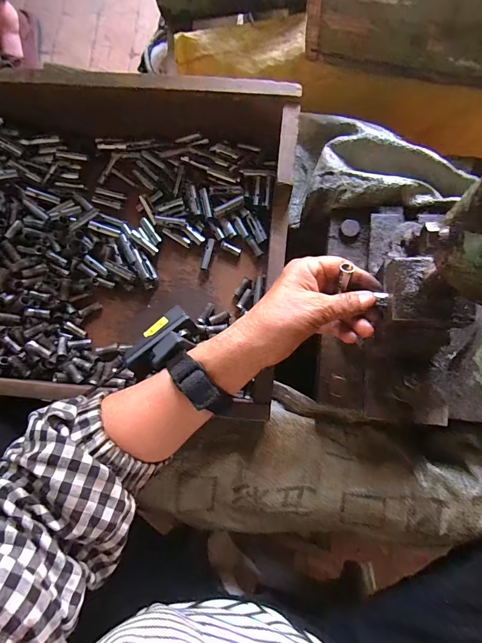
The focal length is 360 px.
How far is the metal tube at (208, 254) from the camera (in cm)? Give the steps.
Edges: (211, 238), (203, 271)
Physical span ≈ 4.0 cm
Span in the image = √((211 - 203)² + (271 - 238)²) = 34 px
Depth = focal length × physical span / span in the image = 360 × 4.0 / 34 = 42.4 cm
